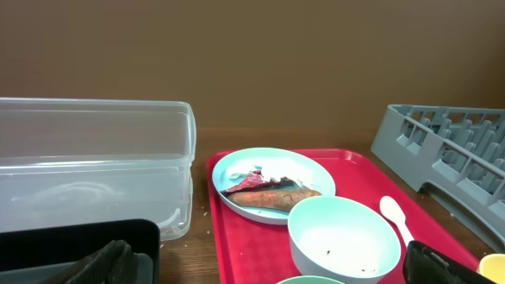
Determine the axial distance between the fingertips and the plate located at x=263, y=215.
22.7 centimeters
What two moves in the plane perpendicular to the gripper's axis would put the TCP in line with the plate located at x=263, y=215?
left: 0.9 centimeters / down: 16.0 centimeters
